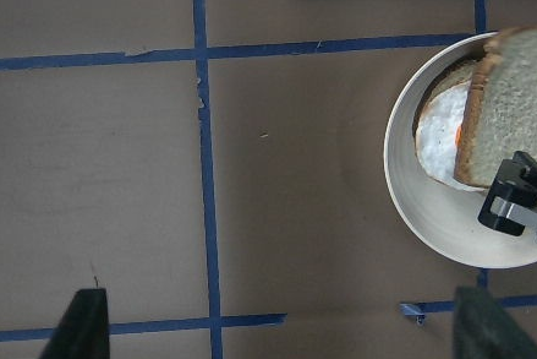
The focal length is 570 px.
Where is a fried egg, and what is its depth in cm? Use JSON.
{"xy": [439, 126], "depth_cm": 46.9}
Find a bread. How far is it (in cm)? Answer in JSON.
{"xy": [531, 93], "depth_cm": 45.0}
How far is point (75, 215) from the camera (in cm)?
49.4
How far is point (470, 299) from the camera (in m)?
0.137
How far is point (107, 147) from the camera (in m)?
0.490
